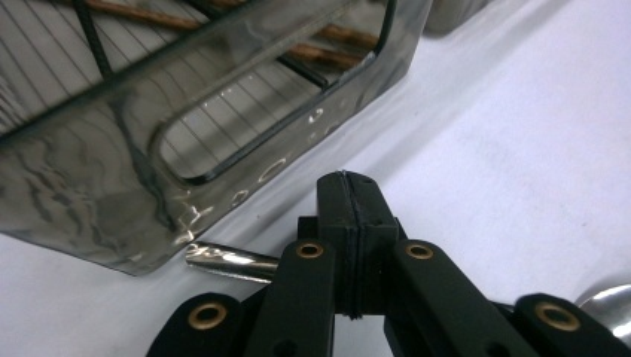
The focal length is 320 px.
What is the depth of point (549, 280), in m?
0.119
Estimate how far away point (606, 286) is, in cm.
11.8
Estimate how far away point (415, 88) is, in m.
0.157
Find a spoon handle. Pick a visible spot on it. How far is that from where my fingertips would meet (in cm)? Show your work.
Where the fingertips would meet: pixel (343, 200), depth ≈ 11.4 cm
Spoon handle: pixel (226, 261), depth ≈ 12.0 cm
Ahead = object depth - fingertip depth = 12.0 - 11.4 = 0.6 cm
Right of the fingertips ≈ -4.3 cm
Down from the fingertips ≈ 2.3 cm
Distance = √(ahead² + right² + down²) = √(0.6² + (-4.3)² + 2.3²) = 4.9 cm
